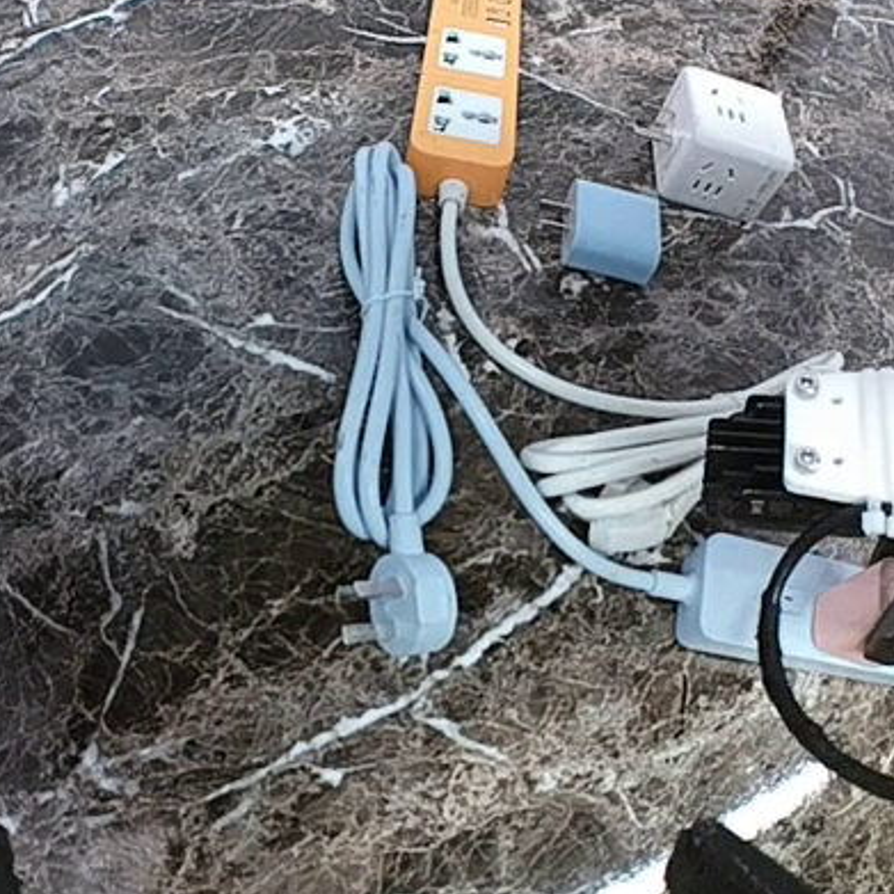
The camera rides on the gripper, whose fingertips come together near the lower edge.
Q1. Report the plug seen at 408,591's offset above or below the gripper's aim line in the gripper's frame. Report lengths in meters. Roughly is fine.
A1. down: 0.06

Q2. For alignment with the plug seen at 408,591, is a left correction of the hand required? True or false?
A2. False.

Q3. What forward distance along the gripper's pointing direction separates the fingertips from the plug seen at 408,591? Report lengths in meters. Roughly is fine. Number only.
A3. 0.16

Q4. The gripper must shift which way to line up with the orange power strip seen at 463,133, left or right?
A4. right

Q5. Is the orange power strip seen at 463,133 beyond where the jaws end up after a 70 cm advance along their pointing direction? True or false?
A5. False.

